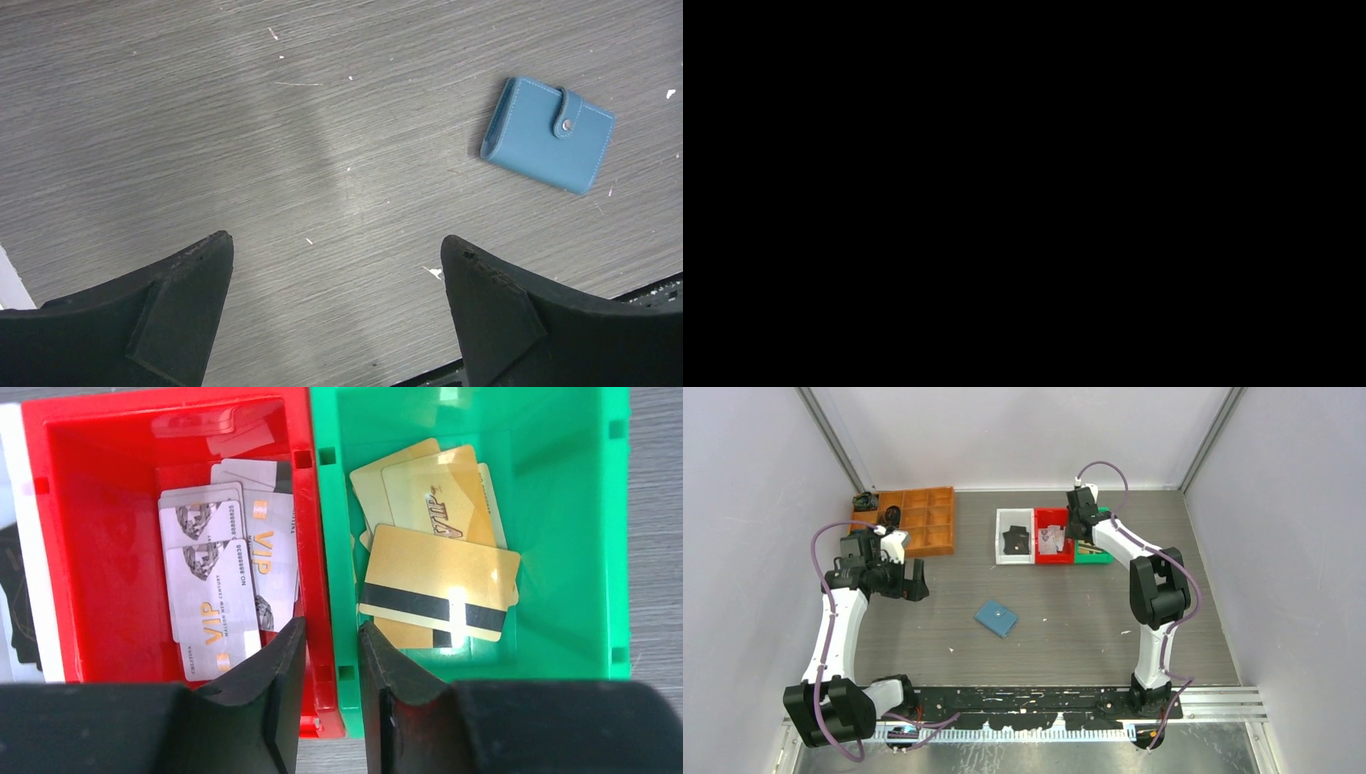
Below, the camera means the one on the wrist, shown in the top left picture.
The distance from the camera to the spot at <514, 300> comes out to 84 millimetres.
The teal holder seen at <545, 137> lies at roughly 289 millimetres from the camera.
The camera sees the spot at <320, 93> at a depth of 276 millimetres.
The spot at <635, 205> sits 344 millimetres from the camera.
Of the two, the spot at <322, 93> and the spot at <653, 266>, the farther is the spot at <653, 266>.
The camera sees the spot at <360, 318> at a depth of 319 millimetres.
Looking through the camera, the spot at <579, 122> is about 292 millimetres away.
